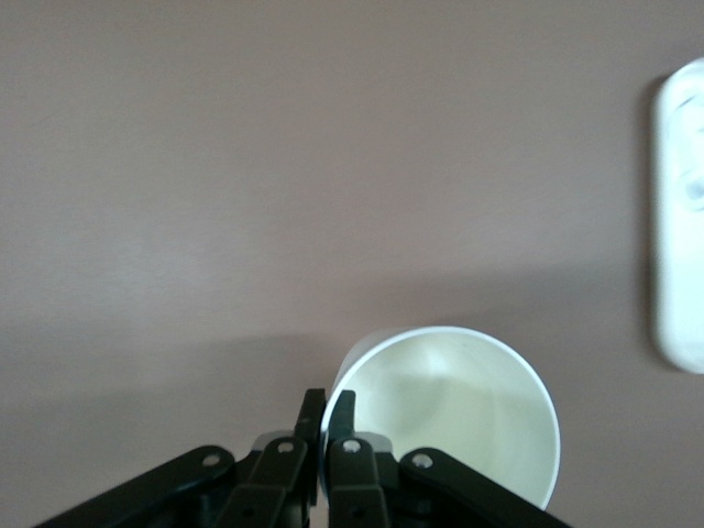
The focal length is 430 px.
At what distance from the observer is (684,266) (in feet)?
1.015

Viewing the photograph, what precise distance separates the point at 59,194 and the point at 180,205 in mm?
80

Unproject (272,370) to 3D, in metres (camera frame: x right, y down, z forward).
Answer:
(-0.056, 0.069, 0.289)

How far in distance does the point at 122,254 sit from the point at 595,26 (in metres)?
0.376

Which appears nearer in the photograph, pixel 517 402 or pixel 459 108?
pixel 517 402

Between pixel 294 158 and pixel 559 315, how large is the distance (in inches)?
8.59

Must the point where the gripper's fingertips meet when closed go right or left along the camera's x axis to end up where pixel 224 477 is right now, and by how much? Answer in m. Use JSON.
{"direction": "left", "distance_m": 0.023}

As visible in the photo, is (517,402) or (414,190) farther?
(414,190)

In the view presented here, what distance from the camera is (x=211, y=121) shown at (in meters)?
0.291

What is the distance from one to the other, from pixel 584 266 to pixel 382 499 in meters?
0.274

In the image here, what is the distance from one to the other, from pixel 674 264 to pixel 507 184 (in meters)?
0.137

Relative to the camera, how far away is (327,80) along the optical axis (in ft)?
0.975

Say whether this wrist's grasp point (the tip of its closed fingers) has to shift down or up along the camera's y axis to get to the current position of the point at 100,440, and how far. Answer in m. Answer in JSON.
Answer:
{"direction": "down", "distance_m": 0.052}

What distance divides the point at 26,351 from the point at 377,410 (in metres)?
0.236

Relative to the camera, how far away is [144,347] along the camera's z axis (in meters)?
0.284

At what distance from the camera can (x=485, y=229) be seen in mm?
303

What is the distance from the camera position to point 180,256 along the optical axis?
287mm

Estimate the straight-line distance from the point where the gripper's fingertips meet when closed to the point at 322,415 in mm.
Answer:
27

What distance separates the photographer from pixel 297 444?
0.120m

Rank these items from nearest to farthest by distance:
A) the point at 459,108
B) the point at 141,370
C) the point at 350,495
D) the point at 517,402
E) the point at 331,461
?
the point at 350,495 < the point at 331,461 < the point at 517,402 < the point at 141,370 < the point at 459,108

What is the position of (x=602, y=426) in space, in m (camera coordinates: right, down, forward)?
(0.178, 0.114, 0.305)

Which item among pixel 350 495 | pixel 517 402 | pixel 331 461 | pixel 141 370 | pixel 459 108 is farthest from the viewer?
pixel 459 108

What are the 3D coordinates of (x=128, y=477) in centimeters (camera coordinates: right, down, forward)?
(-15.1, 13.9, 28.0)

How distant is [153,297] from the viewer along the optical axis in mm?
285

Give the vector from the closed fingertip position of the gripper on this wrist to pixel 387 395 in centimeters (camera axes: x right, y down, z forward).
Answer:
(2.7, 0.3, 5.4)

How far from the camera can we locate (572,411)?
0.997 ft
